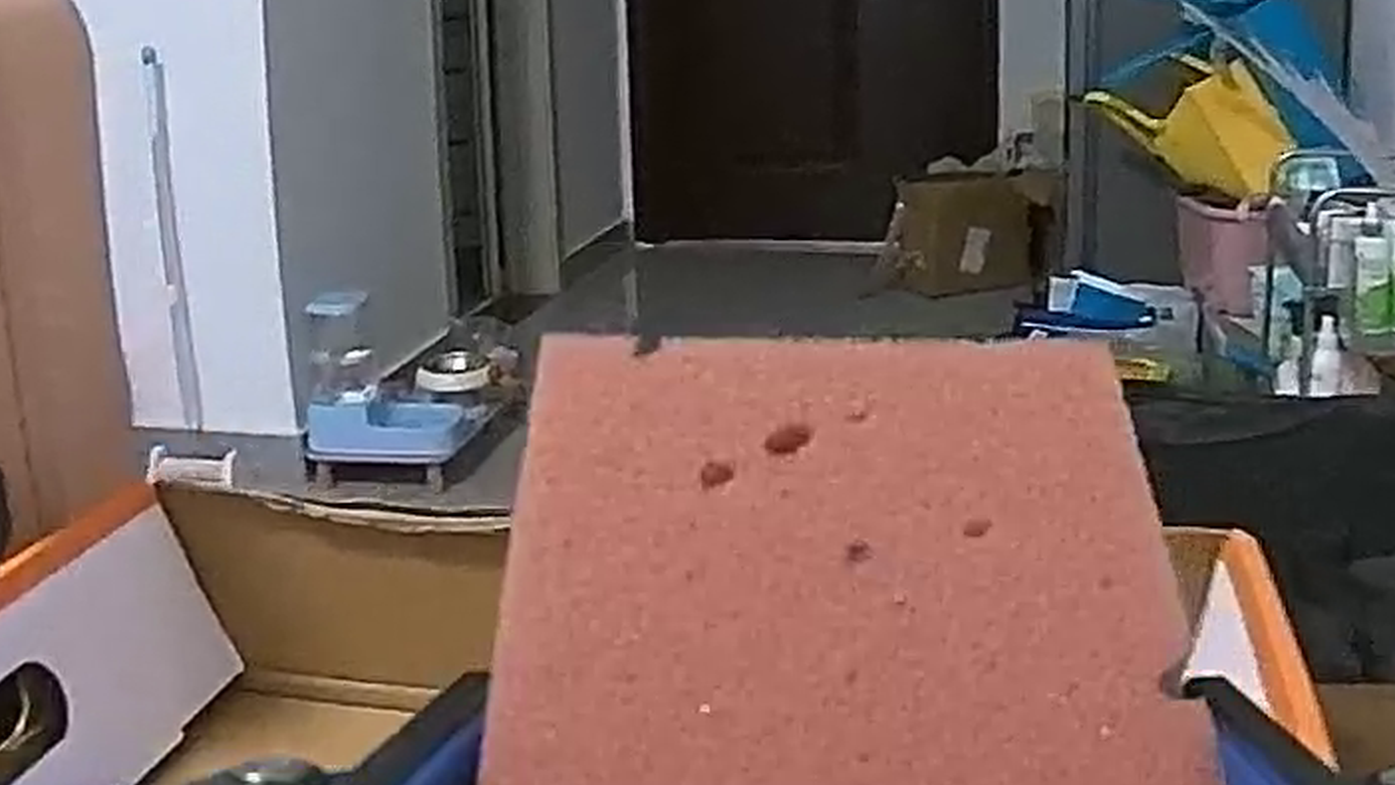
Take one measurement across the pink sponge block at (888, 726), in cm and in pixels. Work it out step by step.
Real span ≈ 6.3 cm
Opposite edges: (485, 743), (1204, 714)
Apparent span = √((1204 − 485)² + (743 − 714)²) = 720 px
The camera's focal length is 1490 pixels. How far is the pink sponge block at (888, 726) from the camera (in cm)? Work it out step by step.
Distance from the camera = focal length × real span / apparent span = 1490 × 6.3 / 720 = 13.0 cm
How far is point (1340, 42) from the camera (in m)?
2.736
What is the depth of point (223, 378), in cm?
272.9
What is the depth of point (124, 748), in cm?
37.4
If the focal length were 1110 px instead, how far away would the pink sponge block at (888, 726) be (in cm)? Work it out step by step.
Distance from the camera = focal length × real span / apparent span = 1110 × 6.3 / 720 = 9.7 cm
